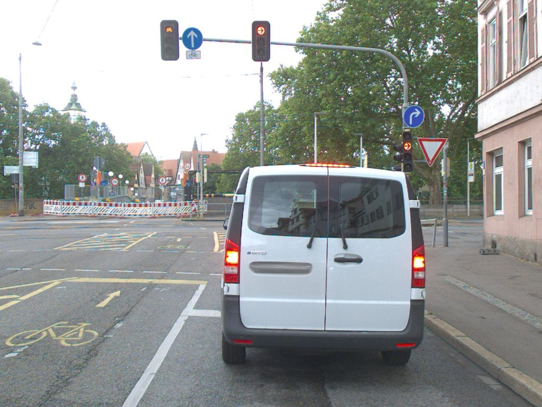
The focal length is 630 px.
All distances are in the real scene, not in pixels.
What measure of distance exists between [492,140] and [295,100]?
2632 centimetres

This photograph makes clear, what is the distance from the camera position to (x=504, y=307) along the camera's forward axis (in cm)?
920

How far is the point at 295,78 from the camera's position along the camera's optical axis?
44827 mm

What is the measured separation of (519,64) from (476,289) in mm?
7409

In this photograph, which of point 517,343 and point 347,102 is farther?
point 347,102

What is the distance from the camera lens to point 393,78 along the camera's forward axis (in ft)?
170

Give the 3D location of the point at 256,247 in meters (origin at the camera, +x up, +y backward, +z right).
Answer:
(-0.36, -5.42, -0.13)

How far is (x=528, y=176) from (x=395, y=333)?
12107 millimetres

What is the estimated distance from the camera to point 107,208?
4617cm

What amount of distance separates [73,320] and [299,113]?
38.1 metres

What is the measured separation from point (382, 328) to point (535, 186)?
1105cm

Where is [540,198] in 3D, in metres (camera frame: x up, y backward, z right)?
(0.12, -14.67, 6.34)

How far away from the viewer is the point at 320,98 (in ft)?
146

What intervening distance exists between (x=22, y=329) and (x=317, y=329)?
4104mm

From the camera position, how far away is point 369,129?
43.1 metres

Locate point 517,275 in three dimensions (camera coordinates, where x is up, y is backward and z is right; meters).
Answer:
(-1.41, -12.84, 5.07)

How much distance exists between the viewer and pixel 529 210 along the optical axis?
15971 mm

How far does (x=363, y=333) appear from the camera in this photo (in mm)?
5385

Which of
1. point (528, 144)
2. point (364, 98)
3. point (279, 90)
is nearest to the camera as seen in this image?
point (528, 144)

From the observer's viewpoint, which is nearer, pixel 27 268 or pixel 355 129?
pixel 27 268

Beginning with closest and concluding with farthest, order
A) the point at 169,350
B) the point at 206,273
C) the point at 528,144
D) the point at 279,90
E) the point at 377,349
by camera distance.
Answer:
the point at 377,349
the point at 169,350
the point at 206,273
the point at 528,144
the point at 279,90

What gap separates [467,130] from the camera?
1939 inches

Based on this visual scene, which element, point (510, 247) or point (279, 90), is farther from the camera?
point (279, 90)
